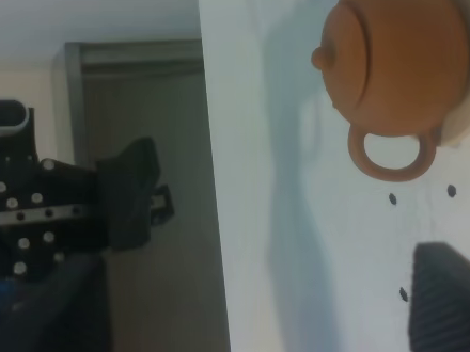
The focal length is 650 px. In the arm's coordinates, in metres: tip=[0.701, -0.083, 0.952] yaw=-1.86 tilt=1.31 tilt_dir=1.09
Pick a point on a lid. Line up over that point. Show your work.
Lid: pixel (341, 59)
Going straight down, the gripper lands: right of the picture
Error right in the picture ≈ -0.191 m
Error up in the picture ≈ 0.012 m
Picture right, in the arm's axes = (cos(yaw), sin(yaw)) = (cos(-1.86), sin(-1.86)) = (-0.285, -0.958)
Picture up, in the arm's axes = (-sin(yaw), cos(yaw)) = (0.958, -0.285)
Move = error right × picture right + error up × picture up = -0.191 × (-0.285, -0.958) + 0.012 × (0.958, -0.285) = (0.066, 0.180) m
Target = tip + move = (0.701, -0.083) + (0.066, 0.180) = (0.767, 0.097) m
Length of the move = √(0.066² + 0.180²) = 0.192 m
Lined up before the move (within 0.02 m)? 0.192 ≥ 0.02, so no
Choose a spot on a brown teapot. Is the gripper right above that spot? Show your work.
Brown teapot: pixel (391, 57)
Going straight down, the gripper lands: right of the picture
Error right in the picture ≈ -0.179 m
Error up in the picture ≈ 0.015 m
Picture right, in the arm's axes = (cos(yaw), sin(yaw)) = (cos(-1.86), sin(-1.86)) = (-0.285, -0.958)
Picture up, in the arm's axes = (-sin(yaw), cos(yaw)) = (0.958, -0.285)
Move = error right × picture right + error up × picture up = -0.179 × (-0.285, -0.958) + 0.015 × (0.958, -0.285) = (0.065, 0.167) m
Target = tip + move = (0.701, -0.083) + (0.065, 0.167) = (0.766, 0.084) m
Length of the move = √(0.065² + 0.167²) = 0.179 m
Lined up (within 0.02 m)? 0.179 ≥ 0.02, so no
